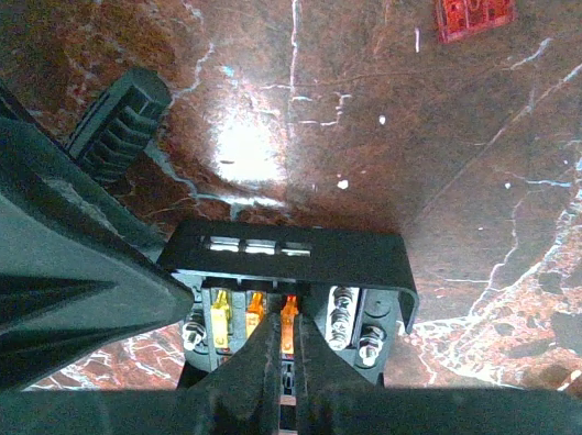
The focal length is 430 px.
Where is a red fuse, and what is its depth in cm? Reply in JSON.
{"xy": [461, 19], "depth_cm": 11.4}
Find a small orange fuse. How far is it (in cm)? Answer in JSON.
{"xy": [291, 310], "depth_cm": 14.5}
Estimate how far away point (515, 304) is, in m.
0.174
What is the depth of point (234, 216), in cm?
16.0
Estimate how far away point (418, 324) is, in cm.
18.4
